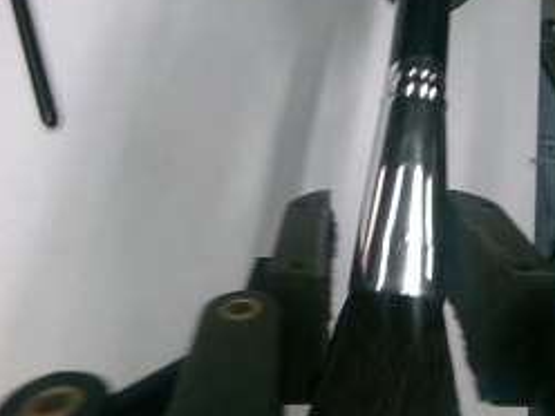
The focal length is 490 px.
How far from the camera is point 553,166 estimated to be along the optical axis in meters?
0.262

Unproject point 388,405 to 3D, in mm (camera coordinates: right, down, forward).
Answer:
(16, 29, 70)

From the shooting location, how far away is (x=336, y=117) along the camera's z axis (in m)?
0.190

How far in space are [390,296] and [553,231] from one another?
247 millimetres

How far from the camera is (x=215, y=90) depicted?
19.8cm

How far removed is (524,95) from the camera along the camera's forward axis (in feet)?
0.606

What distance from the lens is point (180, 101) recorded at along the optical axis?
0.198 metres

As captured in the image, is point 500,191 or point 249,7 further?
point 249,7

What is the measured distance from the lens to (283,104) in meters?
0.194

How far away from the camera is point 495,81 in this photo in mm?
187

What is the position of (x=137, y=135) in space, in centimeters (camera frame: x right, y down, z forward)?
(-5.3, -2.8, 19.6)

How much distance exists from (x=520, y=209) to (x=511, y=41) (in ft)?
0.239

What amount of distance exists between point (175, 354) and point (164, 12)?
0.447 feet

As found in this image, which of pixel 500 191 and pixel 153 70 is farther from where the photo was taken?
pixel 153 70

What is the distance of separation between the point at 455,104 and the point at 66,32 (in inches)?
6.31

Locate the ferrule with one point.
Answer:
(406, 211)

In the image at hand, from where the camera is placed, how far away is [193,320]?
0.177m

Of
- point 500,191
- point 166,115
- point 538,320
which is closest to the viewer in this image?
point 538,320
